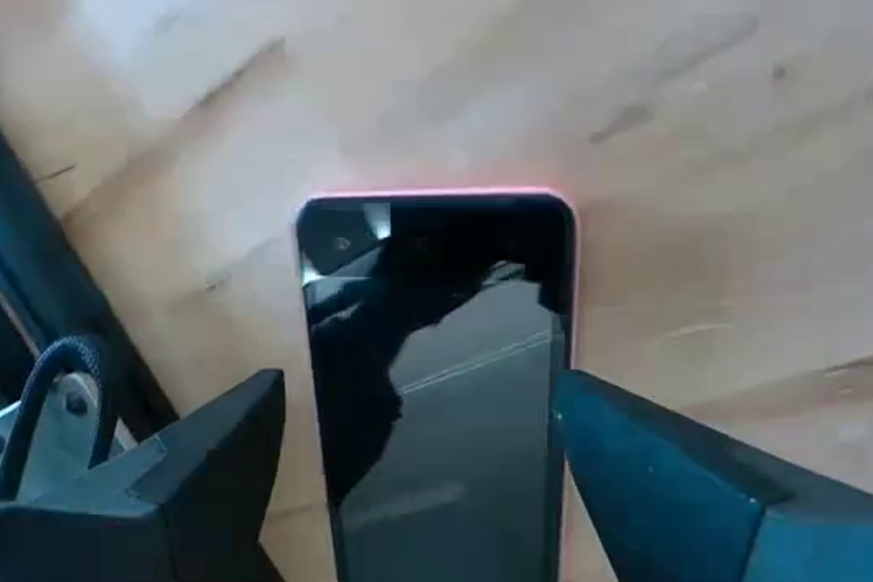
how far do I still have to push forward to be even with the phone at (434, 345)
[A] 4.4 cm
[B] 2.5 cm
B
